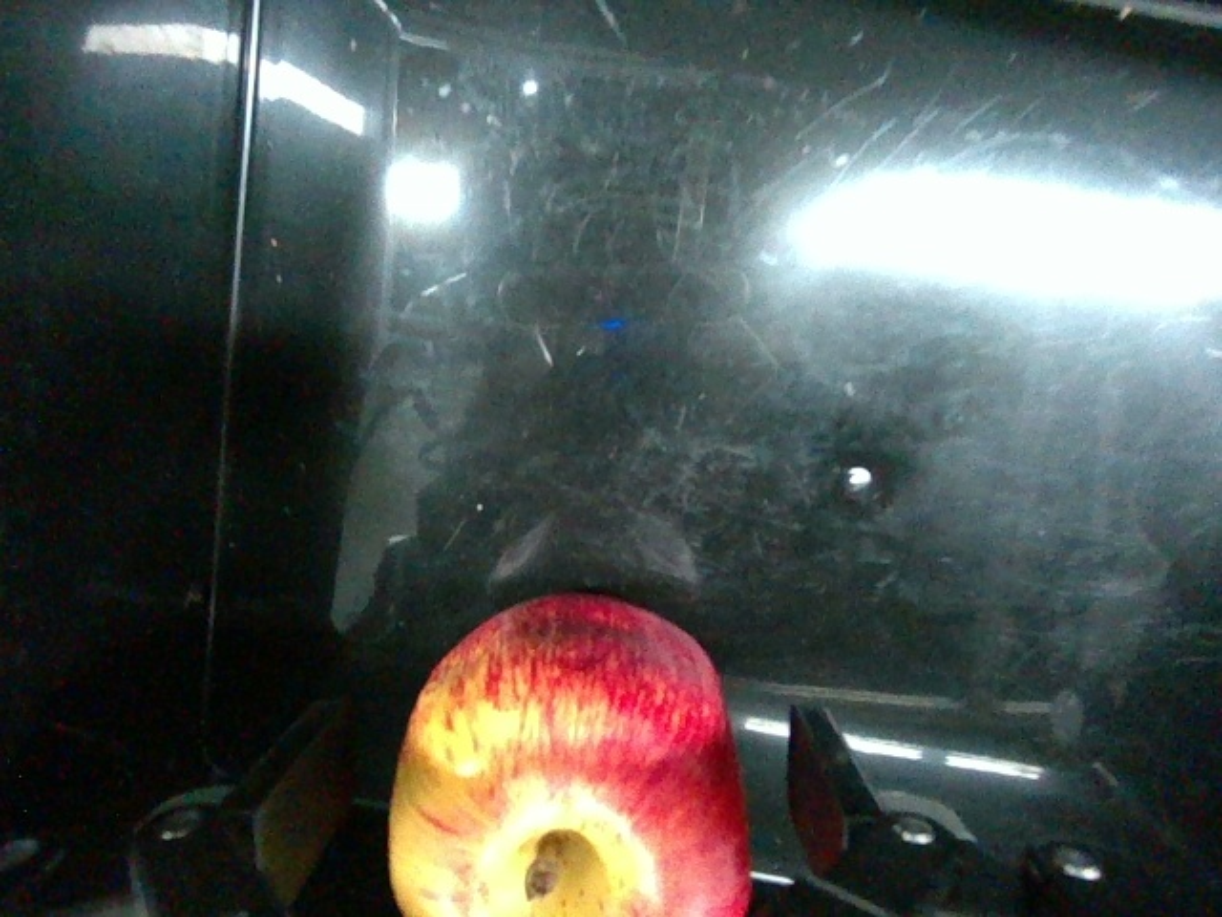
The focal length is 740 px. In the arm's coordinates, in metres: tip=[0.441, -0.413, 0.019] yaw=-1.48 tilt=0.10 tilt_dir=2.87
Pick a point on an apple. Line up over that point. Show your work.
Apple: at (569, 782)
Going straight down, the gripper lands at: (570, 746)
Offset right in the picture ≈ 0.005 m
Offset up in the picture ≈ 0.021 m, after correcting for the viewing angle (in raw pixels, the point is below the landing spot)
Picture right, in the arm's axes = (cos(yaw), sin(yaw)) = (cos(-1.48), sin(-1.48)) = (0.091, -0.996)
Picture up, in the arm's axes = (-sin(yaw), cos(yaw)) = (0.996, 0.091)
Move = offset right · picture right + offset up · picture up = 0.005 · (0.091, -0.996) + 0.021 · (0.996, 0.091) = (0.021, -0.003) m
New position = tip + move = (0.441, -0.413) + (0.021, -0.003) = (0.462, -0.416) m
Distance to move = √(0.021² + (-0.003)²) = 0.021 m
Lined up before moving (within 0.02 m)? 0.021 ≥ 0.02, so no
